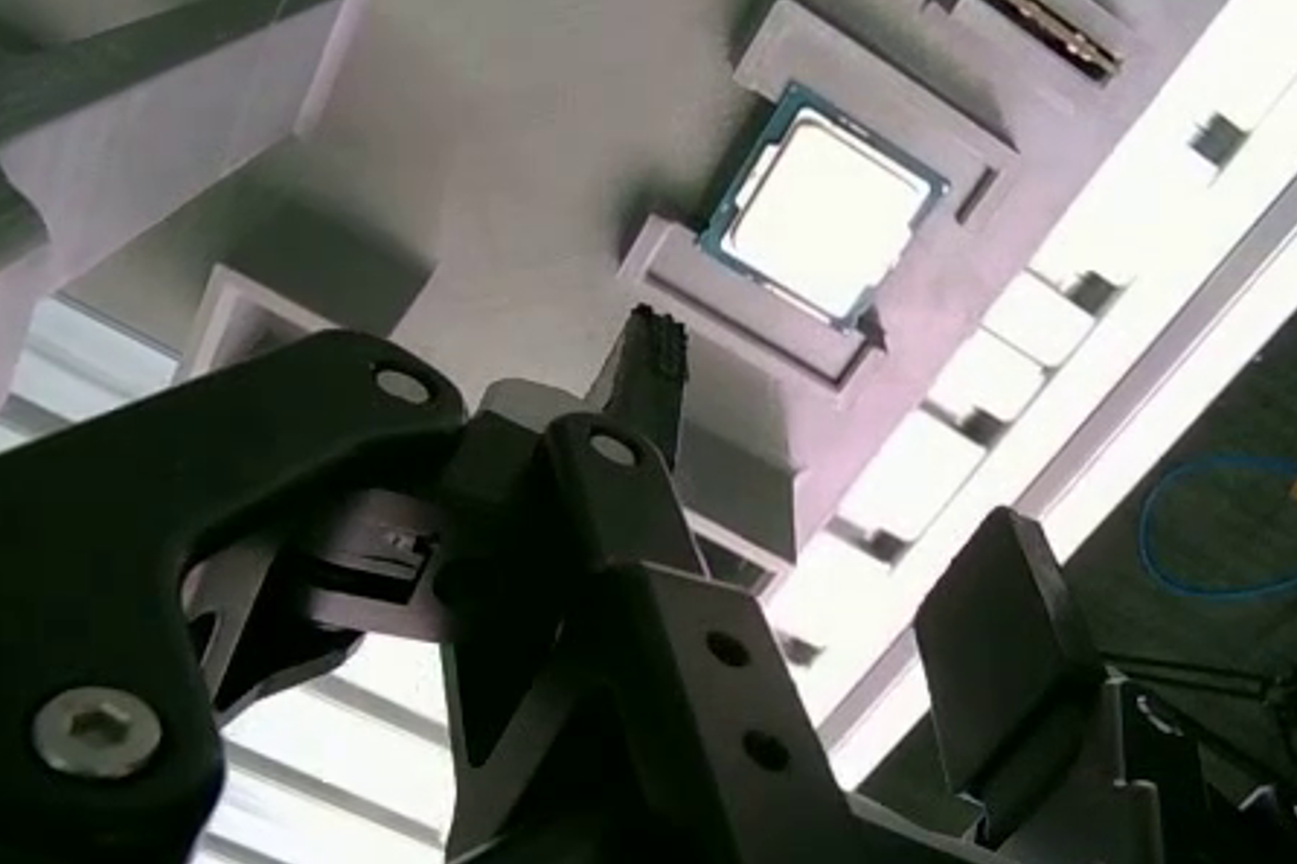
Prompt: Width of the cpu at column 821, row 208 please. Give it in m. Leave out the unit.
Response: 0.04

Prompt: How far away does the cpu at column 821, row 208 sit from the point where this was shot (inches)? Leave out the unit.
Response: 9

